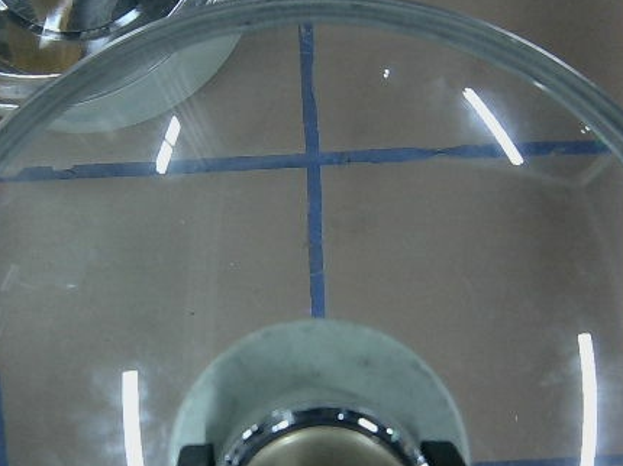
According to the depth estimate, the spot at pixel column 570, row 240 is 19.8 inches from the camera.
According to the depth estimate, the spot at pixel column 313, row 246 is 19.4 inches from the camera.
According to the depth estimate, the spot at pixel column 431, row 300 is 19.7 inches from the camera.
